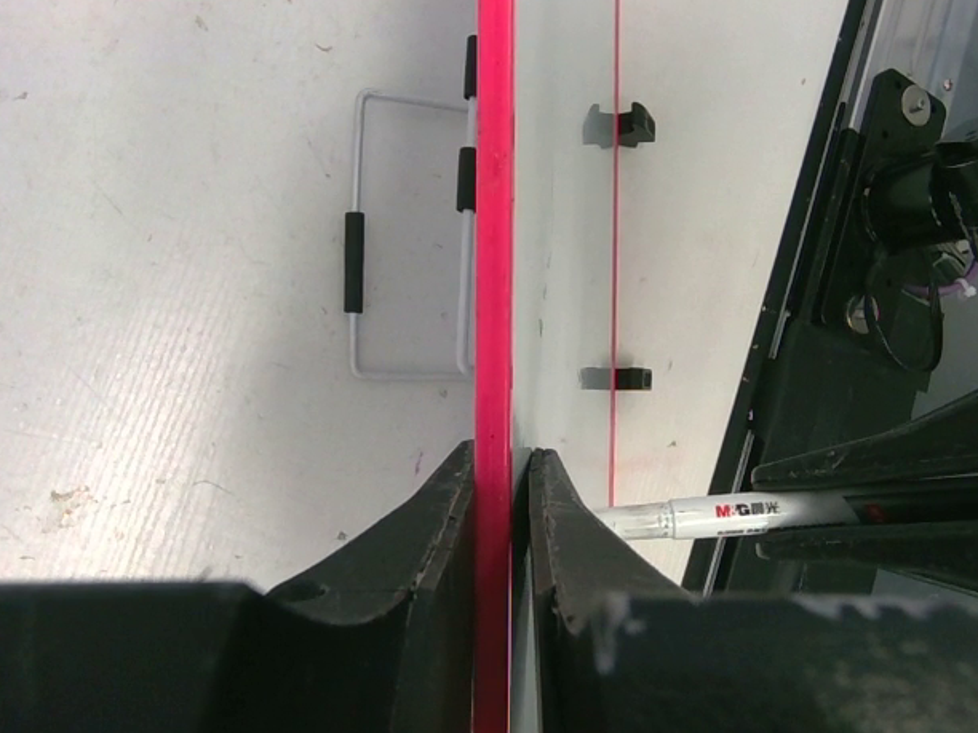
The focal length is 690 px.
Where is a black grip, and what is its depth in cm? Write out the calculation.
Location: (353, 237)
Edge pixels: (353, 211), (353, 312)
Apparent span = 312 − 211 = 101 px
Actual span ≈ 5.3 cm
Distance = focal length × actual span / apparent span = 690 × 5.3 / 101 = 36.2 cm
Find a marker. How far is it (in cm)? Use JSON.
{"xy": [970, 499], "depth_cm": 14.7}
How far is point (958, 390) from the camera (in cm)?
55.0
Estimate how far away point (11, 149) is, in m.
0.308
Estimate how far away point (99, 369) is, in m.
0.325
